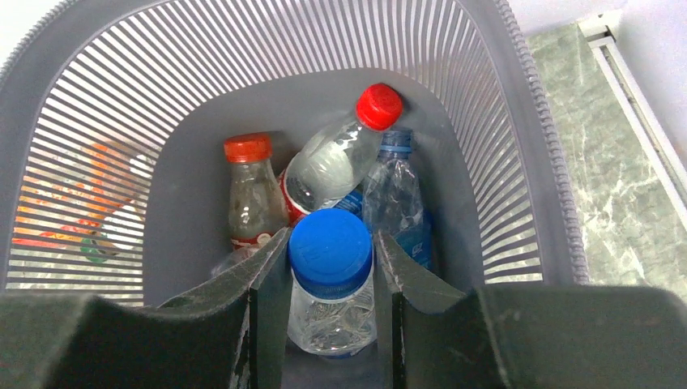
Q: Along the line the hand is pointing, how far ahead of the fingertips does the red-capped bottle at pixel [327, 169] lie? Tell me briefly.
A: 12.9 cm forward.
Q: hmm, the red-capped bottle at pixel [327, 169]... left of my hand or right? Tell me briefly.
A: Left!
